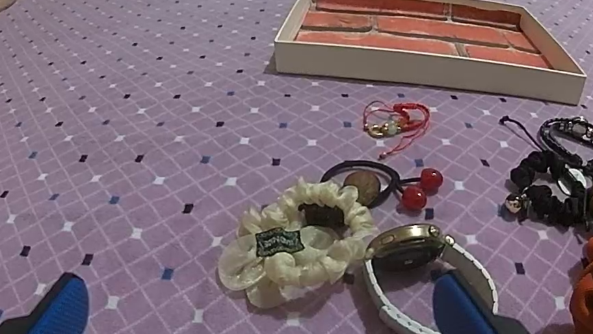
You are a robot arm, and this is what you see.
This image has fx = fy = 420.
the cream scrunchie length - 9 centimetres
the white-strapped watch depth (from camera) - 21 centimetres
